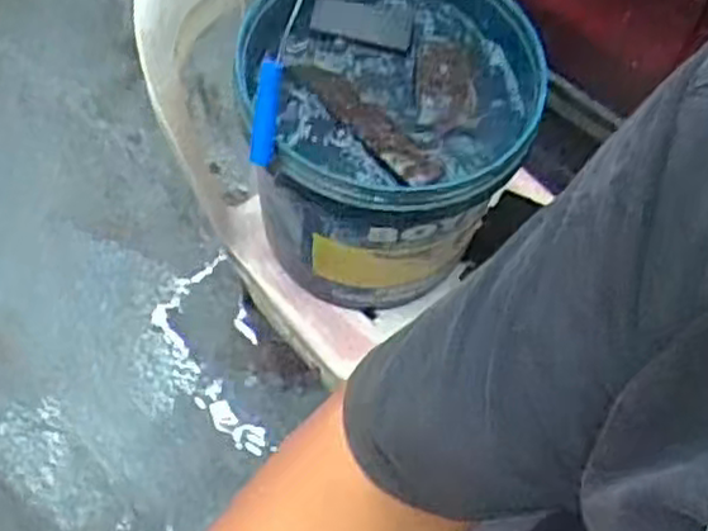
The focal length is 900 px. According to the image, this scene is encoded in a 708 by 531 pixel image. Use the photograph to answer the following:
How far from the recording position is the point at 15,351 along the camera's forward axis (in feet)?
5.134

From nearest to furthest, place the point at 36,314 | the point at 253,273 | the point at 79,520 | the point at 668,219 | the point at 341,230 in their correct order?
1. the point at 668,219
2. the point at 341,230
3. the point at 253,273
4. the point at 79,520
5. the point at 36,314

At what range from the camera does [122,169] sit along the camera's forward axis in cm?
175.7

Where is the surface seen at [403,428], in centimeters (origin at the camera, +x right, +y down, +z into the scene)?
(2.1, 6.8, 37.9)

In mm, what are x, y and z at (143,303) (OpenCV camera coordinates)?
(-377, 68, 1610)

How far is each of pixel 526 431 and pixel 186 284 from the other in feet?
4.431

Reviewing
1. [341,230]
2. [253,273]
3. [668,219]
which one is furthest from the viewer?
[253,273]

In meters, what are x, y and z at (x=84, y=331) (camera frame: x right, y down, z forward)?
(-0.477, 0.116, 1.587)

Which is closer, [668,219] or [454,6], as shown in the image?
[668,219]

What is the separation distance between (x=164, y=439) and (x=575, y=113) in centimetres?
82.3

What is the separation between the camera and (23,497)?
4.710 ft

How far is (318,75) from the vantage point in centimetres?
96.2

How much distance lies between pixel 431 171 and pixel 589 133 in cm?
44.6

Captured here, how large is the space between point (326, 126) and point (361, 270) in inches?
6.79

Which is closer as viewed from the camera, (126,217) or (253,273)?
(253,273)

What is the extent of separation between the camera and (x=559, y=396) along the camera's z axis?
0.315 m

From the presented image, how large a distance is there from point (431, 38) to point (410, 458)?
0.713 m

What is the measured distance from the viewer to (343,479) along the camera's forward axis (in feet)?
1.301

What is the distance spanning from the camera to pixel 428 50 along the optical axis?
1.000 metres

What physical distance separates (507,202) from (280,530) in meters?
0.791

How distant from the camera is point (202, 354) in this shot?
1.534 meters

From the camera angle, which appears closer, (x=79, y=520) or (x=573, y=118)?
(x=573, y=118)

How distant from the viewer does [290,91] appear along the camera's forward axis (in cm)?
94.7
